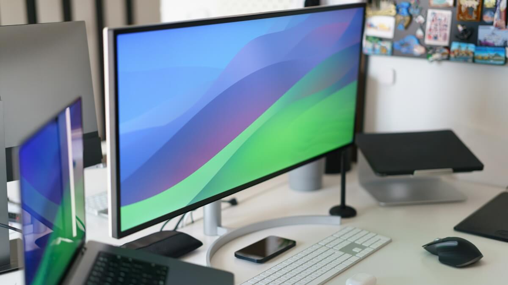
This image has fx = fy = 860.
Query: what length is the black mouse seen at <454, 251>
I need it in metres.
Result: I'd put the black mouse seen at <454, 251> at 0.12 meters.
Query: Where along the depth axis is the smartphone, counting from the camera (metres)?
Result: The camera is 1.77 meters from the smartphone.
